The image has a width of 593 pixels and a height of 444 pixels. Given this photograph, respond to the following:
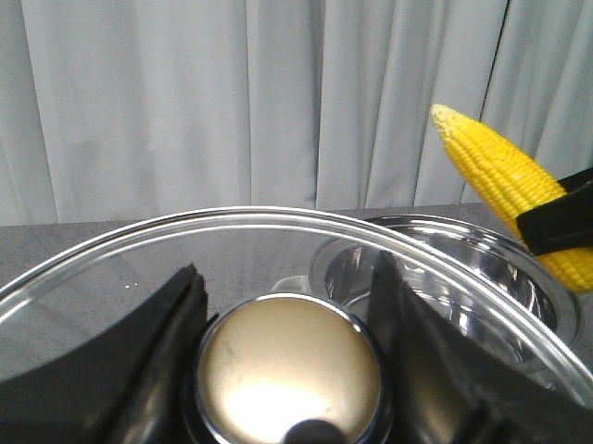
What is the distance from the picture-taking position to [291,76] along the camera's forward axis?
70.9 centimetres

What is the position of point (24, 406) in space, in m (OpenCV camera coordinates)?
(-0.038, 0.029, 0.063)

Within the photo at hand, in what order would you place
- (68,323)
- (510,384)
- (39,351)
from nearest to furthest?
(510,384), (39,351), (68,323)

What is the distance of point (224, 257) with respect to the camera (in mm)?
679

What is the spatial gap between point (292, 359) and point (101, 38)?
66.6 cm

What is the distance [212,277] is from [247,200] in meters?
0.194

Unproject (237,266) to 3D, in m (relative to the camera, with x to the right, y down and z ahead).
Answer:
(-0.086, 0.095, 0.658)

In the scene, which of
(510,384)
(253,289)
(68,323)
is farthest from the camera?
(253,289)

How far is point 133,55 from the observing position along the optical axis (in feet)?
2.180

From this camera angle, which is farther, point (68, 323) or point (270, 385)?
point (68, 323)

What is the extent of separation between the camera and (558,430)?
0.063 meters

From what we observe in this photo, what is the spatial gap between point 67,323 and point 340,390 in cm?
54.2

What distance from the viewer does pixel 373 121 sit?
2.533 feet

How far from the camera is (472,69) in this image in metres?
0.756

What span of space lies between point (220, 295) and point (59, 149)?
345 mm

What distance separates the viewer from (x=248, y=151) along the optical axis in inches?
29.54

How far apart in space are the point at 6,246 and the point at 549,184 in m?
0.726

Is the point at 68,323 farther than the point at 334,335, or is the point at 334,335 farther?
the point at 68,323

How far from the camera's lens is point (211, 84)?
69.6 centimetres

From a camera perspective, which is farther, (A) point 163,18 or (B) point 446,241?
(A) point 163,18

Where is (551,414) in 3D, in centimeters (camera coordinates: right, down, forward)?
(3.7, 3.1, 6.6)

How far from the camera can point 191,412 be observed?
0.091 meters

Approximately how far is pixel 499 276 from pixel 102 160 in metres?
0.590
